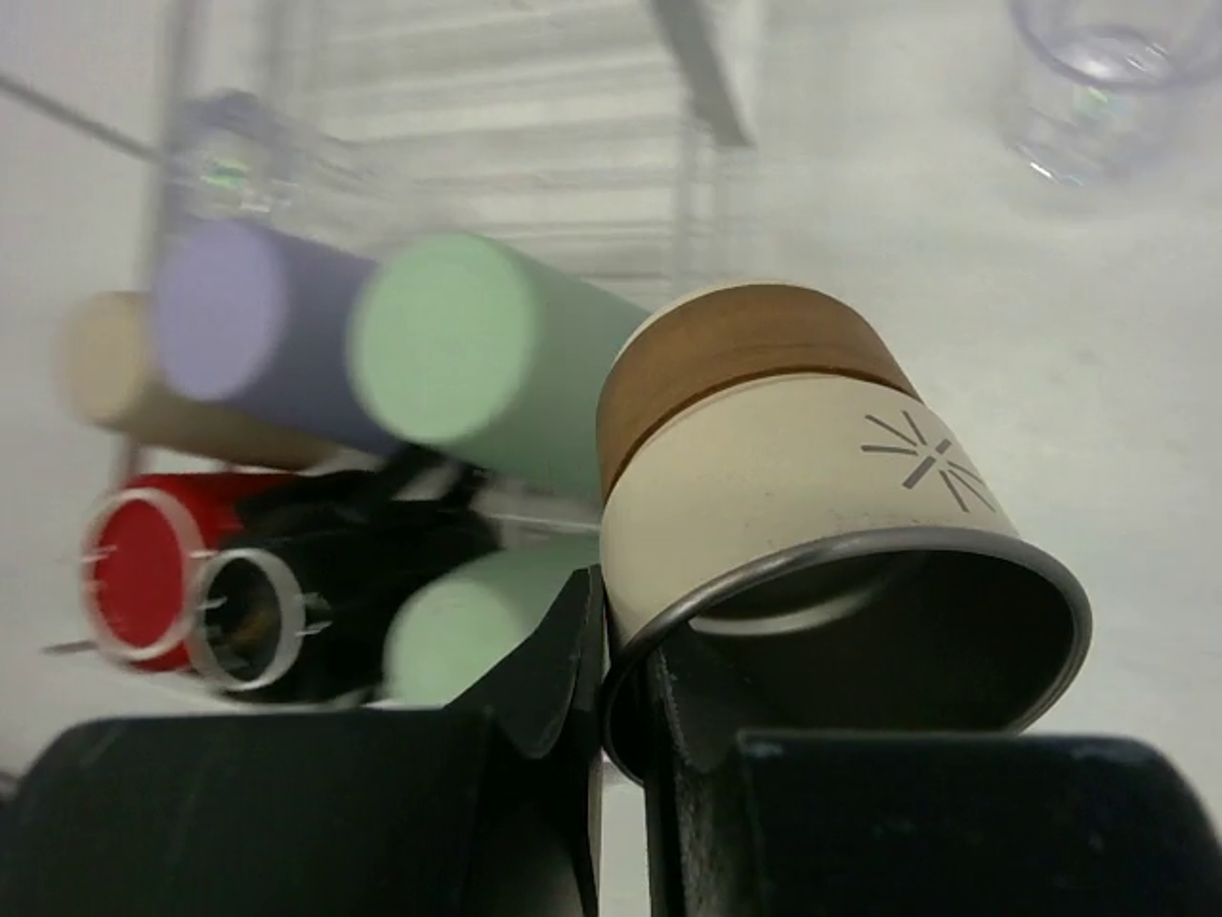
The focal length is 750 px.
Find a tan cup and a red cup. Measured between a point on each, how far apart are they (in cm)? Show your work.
Tan cup: pixel (799, 511), depth ≈ 10.0 cm
Red cup: pixel (149, 535), depth ≈ 29.9 cm
Difference in the image plane ≈ 21.6 cm
Depth difference = 29.9 − 10.0 = 19.9 cm
Distance = √(difference in the image plane² + depth difference²) = √(21.6² + 19.9²) = 29.4 cm
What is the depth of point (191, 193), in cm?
30.2
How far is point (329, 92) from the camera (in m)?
0.45
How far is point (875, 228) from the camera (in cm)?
33.7
